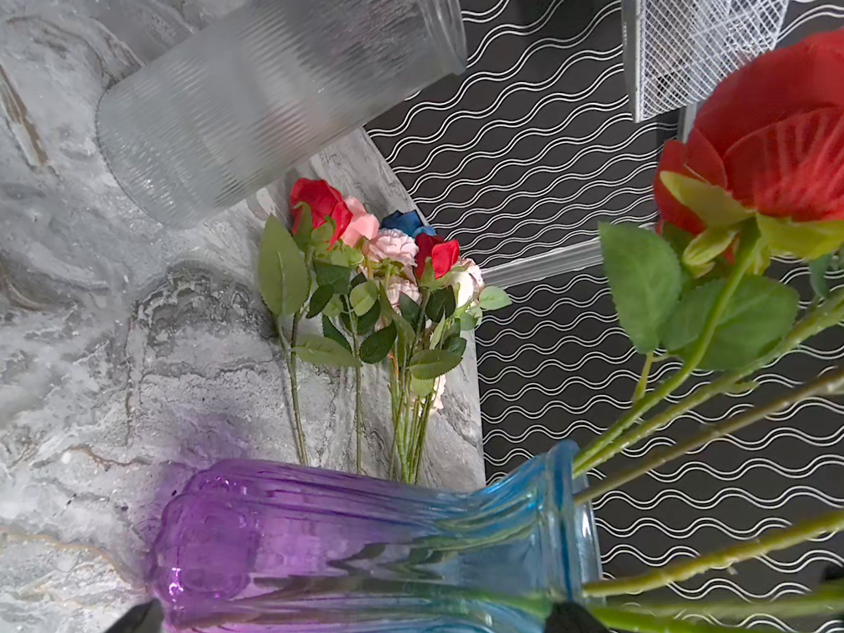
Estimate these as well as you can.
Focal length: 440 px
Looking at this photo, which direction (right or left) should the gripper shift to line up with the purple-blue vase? left
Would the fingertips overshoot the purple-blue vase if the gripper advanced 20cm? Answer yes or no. Yes
